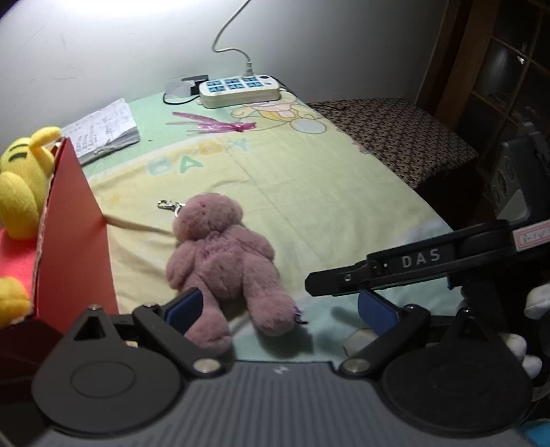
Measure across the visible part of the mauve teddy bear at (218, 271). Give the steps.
Actual size ≈ 9.5 cm
Edges: (171, 288), (274, 252)
Apparent size = √((274 - 171)² + (288 - 252)²) = 109 px
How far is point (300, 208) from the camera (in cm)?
30.9
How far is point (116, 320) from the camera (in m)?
0.083
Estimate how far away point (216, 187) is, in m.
0.318
